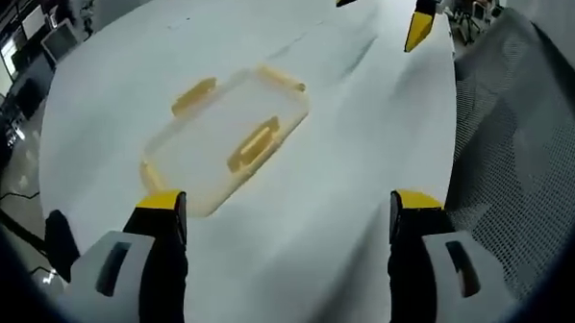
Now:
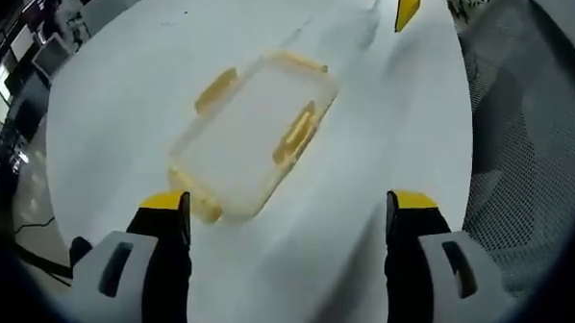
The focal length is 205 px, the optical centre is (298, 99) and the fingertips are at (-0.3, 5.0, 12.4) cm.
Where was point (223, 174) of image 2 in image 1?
[187, 174]
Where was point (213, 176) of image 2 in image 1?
[178, 175]
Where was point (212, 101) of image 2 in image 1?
[190, 106]
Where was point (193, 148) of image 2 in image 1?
[167, 147]
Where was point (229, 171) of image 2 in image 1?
[192, 172]
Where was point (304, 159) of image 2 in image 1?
[262, 171]
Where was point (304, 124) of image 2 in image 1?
[263, 138]
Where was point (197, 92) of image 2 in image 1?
[176, 97]
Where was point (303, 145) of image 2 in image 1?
[262, 158]
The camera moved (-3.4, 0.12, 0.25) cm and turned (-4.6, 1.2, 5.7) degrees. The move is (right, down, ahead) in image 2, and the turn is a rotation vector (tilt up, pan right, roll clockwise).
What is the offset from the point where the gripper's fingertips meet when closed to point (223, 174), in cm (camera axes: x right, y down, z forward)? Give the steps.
In image 1: (187, 174)
Lens distortion: too large to triangulate
Estimated depth: about 16.3 cm
Right of the camera: about -6.5 cm
Down from the camera: about 6.6 cm
Offset = (right, down, depth) - fingertips = (-6.5, 6.6, 16.3) - (-0.3, 5.0, 12.4) = (-6.2, 1.6, 3.9) cm
Between the fingers? no
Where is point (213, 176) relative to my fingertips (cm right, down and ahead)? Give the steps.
In image 1: (178, 175)
Lens distortion: too large to triangulate
Estimated depth: about 16.2 cm
Right of the camera: about -7.5 cm
Down from the camera: about 6.9 cm
Offset = (right, down, depth) - fingertips = (-7.5, 6.9, 16.2) - (-0.3, 5.0, 12.4) = (-7.2, 1.9, 3.8) cm
Between the fingers? no
